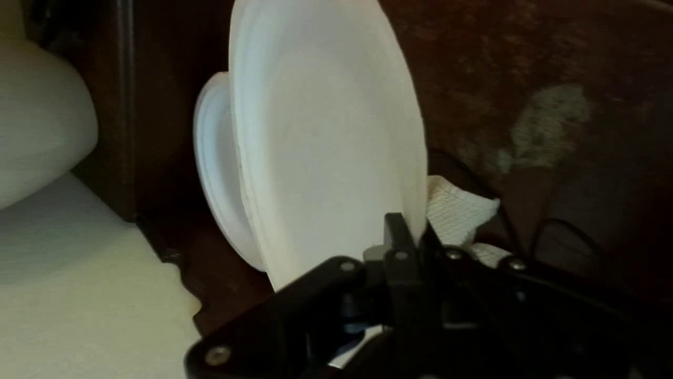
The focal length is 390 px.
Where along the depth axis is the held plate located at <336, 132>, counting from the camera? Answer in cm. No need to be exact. It's roughly 23 cm from the lens.
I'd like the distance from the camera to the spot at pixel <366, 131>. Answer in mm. Approximately 214 mm.
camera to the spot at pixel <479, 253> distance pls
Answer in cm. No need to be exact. 38 cm.
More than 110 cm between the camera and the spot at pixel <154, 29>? no
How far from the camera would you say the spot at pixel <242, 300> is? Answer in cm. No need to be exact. Estimated at 51 cm.
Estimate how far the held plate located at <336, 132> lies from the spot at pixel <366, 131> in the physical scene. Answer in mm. My estimate is 26 mm.
